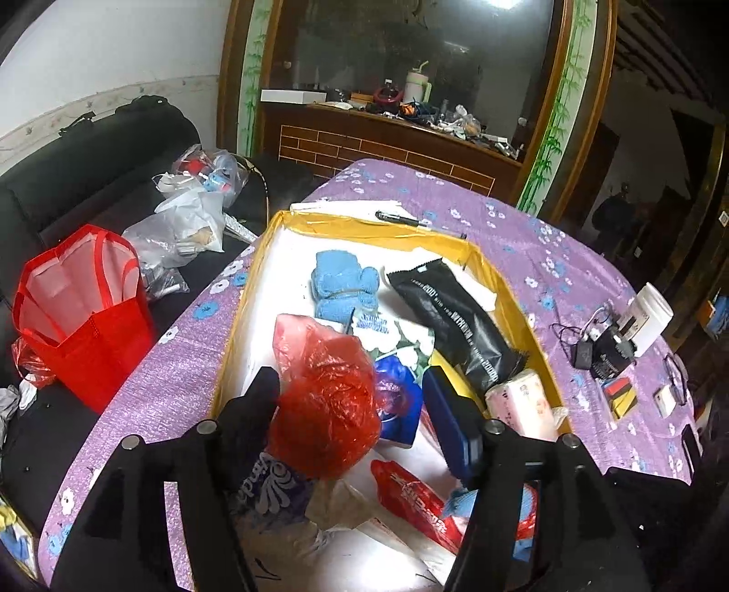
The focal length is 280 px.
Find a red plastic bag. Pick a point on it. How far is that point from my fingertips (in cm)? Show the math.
Where the fingertips would meet: pixel (349, 372), depth ≈ 13.1 cm
Red plastic bag: pixel (325, 424), depth ≈ 9.3 cm
Forward = object depth - fingertip depth = 9.3 - 13.1 = -3.8 cm
Right of the fingertips ≈ -0.9 cm
Down from the fingertips ≈ 1.0 cm
Distance = √(forward² + right² + down²) = √((-3.8)² + (-0.9)² + 1.0²) = 4.0 cm
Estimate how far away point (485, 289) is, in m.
0.268
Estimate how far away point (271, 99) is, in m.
0.990
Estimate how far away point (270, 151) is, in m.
1.222
